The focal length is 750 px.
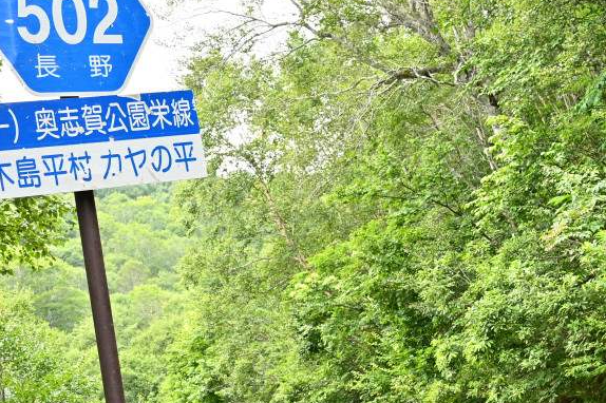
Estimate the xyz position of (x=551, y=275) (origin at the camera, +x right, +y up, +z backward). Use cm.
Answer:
(454, -135, -1327)

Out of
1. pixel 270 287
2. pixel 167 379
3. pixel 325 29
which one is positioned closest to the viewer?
pixel 325 29

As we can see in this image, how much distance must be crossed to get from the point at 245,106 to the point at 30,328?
17605 millimetres

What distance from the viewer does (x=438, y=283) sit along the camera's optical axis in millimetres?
17461

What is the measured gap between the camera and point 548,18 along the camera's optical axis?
45.3 feet

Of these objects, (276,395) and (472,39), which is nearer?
(472,39)

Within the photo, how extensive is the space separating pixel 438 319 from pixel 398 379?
276 centimetres

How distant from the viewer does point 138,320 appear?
256ft

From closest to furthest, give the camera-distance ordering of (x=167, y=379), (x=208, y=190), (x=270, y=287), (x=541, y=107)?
(x=541, y=107)
(x=208, y=190)
(x=270, y=287)
(x=167, y=379)

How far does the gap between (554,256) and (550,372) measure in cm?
223

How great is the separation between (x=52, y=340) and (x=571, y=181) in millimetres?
26370

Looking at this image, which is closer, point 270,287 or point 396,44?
point 396,44

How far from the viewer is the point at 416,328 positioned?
20.4 meters

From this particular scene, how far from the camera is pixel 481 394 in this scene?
52.3 feet

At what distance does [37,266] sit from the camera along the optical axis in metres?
9.53

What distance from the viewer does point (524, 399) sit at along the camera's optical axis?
47.7 ft

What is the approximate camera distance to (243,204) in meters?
25.8

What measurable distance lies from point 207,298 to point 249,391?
476cm

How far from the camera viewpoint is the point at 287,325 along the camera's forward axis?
89.9 feet

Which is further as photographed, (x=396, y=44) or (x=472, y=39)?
(x=396, y=44)

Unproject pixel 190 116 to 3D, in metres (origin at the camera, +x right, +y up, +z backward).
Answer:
(-0.44, 0.33, -3.15)

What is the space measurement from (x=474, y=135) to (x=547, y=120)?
15.4 feet

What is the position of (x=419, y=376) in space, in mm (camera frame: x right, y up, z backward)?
(3065, -4595, -19281)
